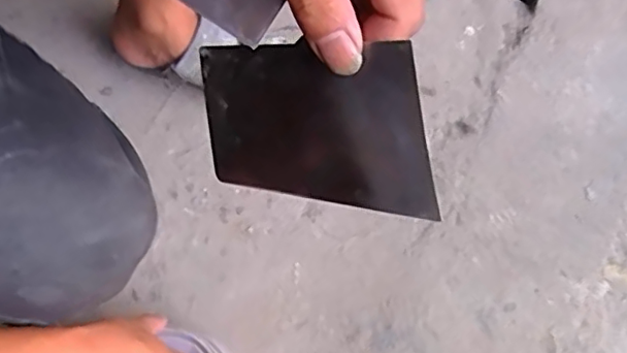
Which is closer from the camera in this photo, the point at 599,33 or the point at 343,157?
the point at 343,157

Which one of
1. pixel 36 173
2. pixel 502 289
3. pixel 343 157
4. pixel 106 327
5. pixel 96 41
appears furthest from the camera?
pixel 96 41

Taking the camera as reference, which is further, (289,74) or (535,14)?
(535,14)

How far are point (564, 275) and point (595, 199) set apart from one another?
3.99 inches

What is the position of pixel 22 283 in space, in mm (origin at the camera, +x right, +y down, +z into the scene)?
(-180, 66, 375)

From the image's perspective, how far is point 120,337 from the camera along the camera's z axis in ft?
1.524

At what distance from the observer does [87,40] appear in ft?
2.435

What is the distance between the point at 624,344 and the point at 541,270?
0.119 m

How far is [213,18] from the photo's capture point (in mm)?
215

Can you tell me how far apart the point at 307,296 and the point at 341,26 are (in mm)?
466

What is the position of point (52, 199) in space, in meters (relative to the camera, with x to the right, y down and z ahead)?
(-0.161, 0.014, 0.373)

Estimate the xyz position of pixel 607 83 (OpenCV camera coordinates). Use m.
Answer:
(0.365, -0.116, 0.740)

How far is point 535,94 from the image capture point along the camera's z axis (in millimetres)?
731

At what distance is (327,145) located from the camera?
27.5 centimetres

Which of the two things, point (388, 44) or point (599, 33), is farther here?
point (599, 33)

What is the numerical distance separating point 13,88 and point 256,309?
36.0cm

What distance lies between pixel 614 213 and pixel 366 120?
0.558 metres

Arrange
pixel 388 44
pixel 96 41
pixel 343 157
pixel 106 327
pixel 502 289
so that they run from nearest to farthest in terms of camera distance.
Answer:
pixel 388 44 < pixel 343 157 < pixel 106 327 < pixel 502 289 < pixel 96 41

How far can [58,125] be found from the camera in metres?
0.394

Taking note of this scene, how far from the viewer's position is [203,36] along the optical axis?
0.645 m

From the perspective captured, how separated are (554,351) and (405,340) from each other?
0.163 metres

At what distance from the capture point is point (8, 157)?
36.9cm

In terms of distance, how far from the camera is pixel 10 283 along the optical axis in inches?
14.69
